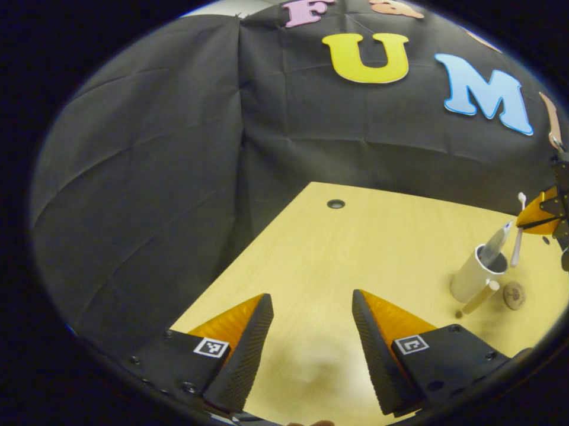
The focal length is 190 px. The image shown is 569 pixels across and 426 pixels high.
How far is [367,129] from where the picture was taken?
0.604 metres

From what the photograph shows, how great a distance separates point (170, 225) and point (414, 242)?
0.841 meters

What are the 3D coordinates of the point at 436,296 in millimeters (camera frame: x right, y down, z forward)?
(308, 201, 261)

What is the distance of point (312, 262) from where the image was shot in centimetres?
42.1

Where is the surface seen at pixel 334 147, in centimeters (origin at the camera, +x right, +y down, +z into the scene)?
(19.9, -31.0, 72.1)

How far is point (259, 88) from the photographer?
72.0 centimetres

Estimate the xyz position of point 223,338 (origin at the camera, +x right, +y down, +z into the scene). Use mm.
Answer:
(-37, 77, 79)

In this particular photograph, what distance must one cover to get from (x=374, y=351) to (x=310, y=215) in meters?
0.536

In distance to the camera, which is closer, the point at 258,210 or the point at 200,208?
the point at 200,208

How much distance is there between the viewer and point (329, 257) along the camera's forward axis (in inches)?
16.94

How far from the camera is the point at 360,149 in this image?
0.663 metres

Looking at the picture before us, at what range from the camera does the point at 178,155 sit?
625 millimetres

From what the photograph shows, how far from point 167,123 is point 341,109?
2.186 feet

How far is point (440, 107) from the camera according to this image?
0.384 metres

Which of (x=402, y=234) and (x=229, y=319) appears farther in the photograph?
(x=402, y=234)

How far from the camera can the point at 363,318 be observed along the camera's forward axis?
98 mm

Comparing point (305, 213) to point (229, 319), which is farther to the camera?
point (305, 213)

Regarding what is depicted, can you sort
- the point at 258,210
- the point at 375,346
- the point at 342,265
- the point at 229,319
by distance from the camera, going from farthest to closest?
the point at 258,210 → the point at 342,265 → the point at 229,319 → the point at 375,346

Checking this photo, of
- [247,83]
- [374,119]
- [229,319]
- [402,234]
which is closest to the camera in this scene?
[229,319]

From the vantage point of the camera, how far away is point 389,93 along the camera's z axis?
46.9 cm

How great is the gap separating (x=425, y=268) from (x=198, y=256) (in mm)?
873

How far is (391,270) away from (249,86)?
3.387ft

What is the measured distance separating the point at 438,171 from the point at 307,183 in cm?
59.0
